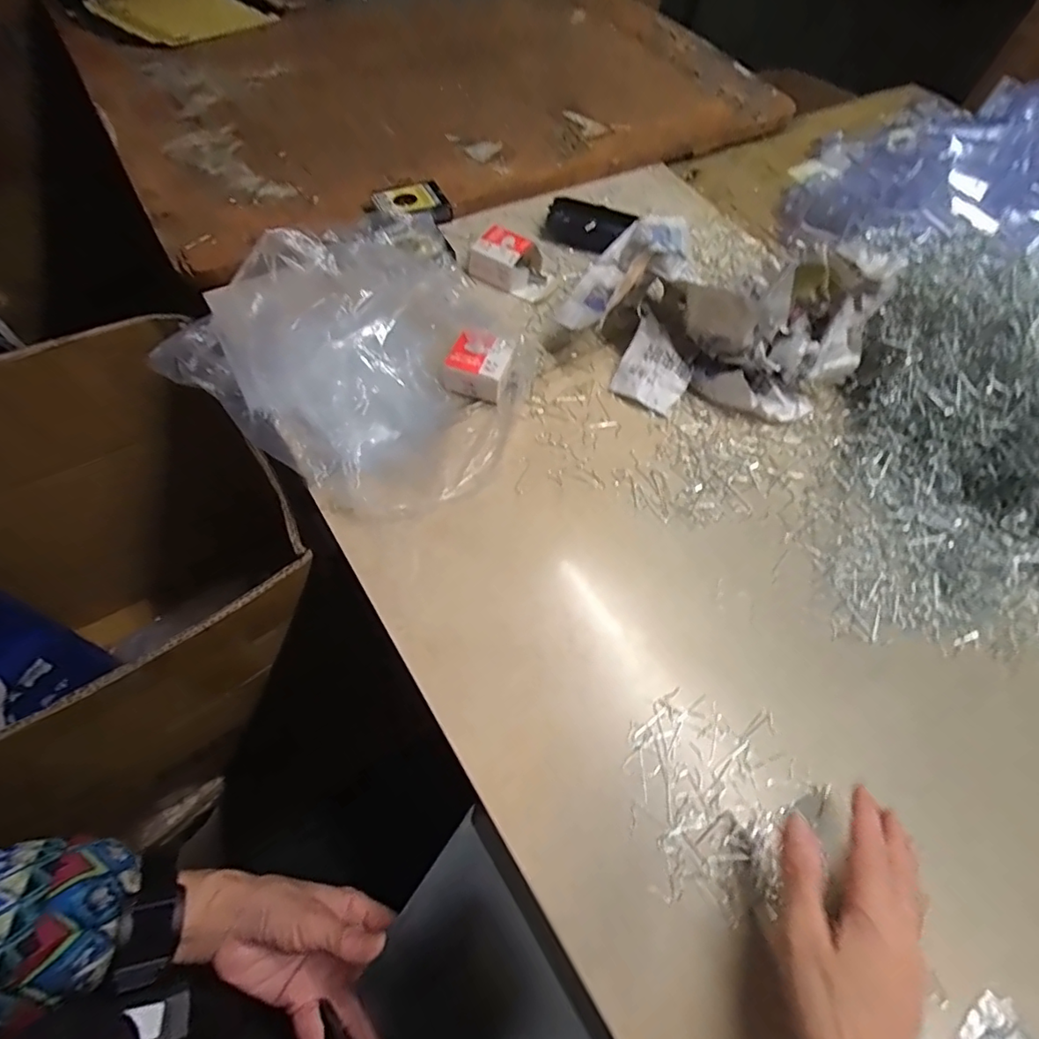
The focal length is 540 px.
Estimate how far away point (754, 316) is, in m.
0.44
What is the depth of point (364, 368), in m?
0.46
